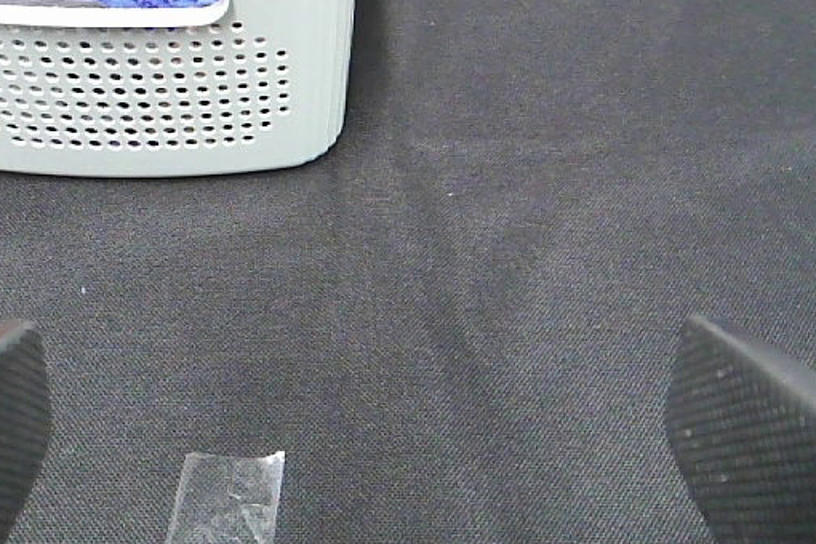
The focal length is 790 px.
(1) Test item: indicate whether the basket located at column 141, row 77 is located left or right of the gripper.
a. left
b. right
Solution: a
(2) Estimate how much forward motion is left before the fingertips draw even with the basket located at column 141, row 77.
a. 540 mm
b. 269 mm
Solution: b
